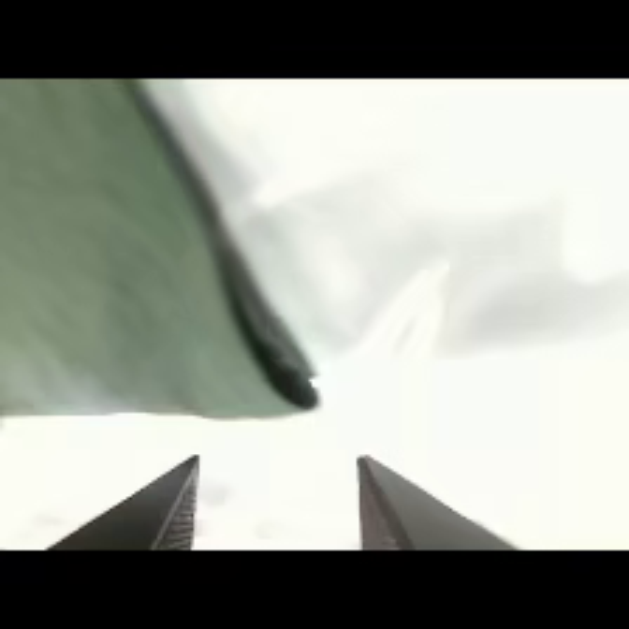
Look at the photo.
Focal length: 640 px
What depth would a depth sensor at the camera report for the spot at pixel (x=102, y=529), in metres? Just the number.
Answer: 0.139
What depth would a depth sensor at the camera report for the spot at pixel (x=108, y=105), in metres? Just the number.
Answer: 0.190
What depth would a depth sensor at the camera report for the spot at pixel (x=94, y=99), in metres? Just the number.
Answer: 0.190
